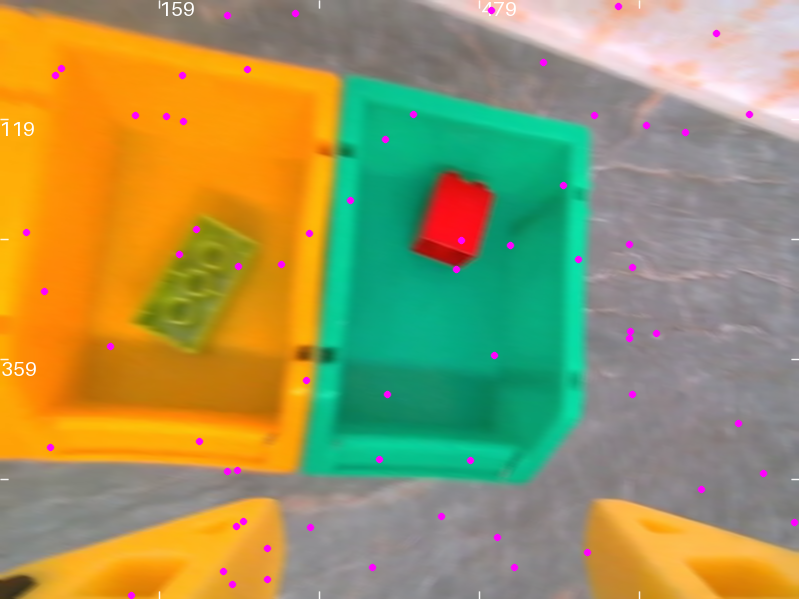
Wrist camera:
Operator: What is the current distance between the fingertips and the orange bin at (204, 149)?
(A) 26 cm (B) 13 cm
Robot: (A) 26 cm
